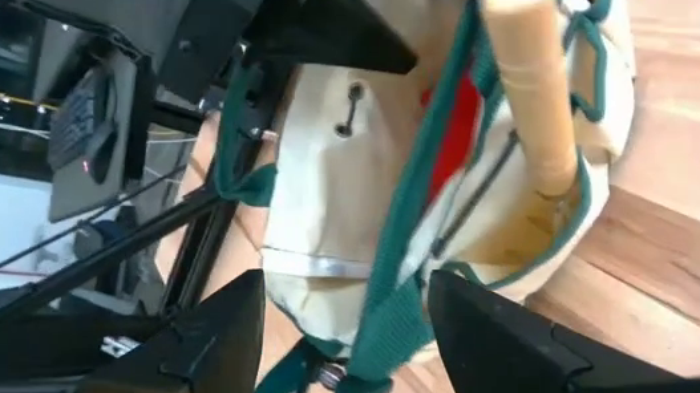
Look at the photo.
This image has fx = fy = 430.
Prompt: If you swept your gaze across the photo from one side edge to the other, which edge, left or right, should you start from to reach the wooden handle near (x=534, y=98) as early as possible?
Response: Right

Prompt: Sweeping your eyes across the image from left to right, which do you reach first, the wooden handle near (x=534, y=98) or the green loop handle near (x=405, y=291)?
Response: The green loop handle

